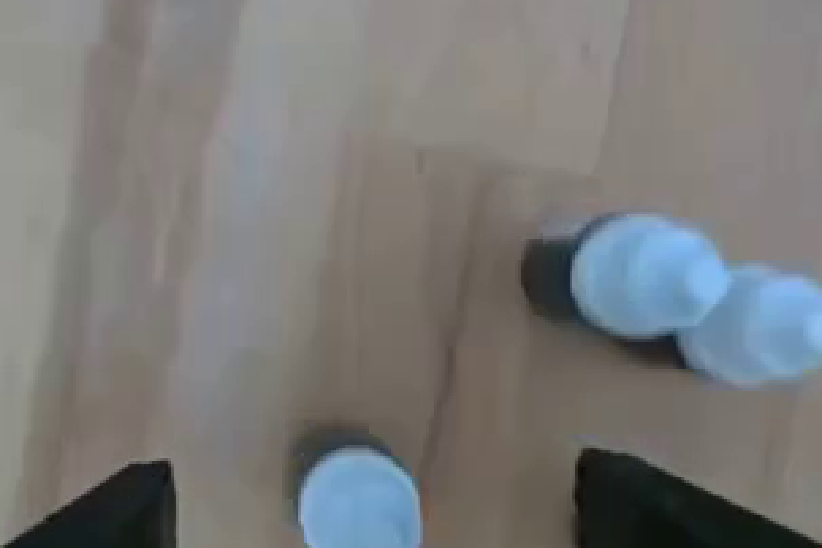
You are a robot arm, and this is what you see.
Not the length, the width: how wide is the white-capped bottle at (x=779, y=326)? Roughly is fine. Reply in plain English.
Answer: My estimate is 2 centimetres.
